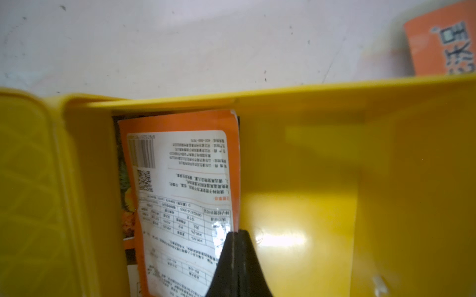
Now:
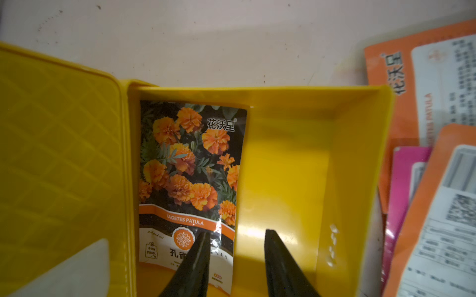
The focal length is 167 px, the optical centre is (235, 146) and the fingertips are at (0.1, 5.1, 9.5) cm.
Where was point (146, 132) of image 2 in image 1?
[123, 153]
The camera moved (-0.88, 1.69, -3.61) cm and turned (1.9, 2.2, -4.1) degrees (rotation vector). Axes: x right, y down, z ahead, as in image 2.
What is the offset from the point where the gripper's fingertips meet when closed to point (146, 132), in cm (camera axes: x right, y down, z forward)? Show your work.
Match in image 1: (123, 153)
Lens distortion: small
Corrected for the turn = (123, 153) rotated by (-1.9, -2.2, 4.1) degrees = (113, 150)
Shift in x = 113 − 146 = -33 px
Pixels from centre = 113 − 235 = -122 px
Depth = (focal length × move right − pixels from centre × move ahead) ÷ shift = (167 × (-0.88) − (-122) × (-3.61)) ÷ (-33) = (-146.96 − 440.42) ÷ (-33) = -587.38 ÷ (-33) = 17.8 cm
Right of the camera ≈ -9.5 cm
Down from the camera ≈ -1.3 cm
From the fingertips = (right, down, depth) − fingertips = (-9.5, -1.3, 17.8) − (0.1, 5.1, 9.5) = (-9.6, -6.4, 8.3) cm
Between the fingers? no
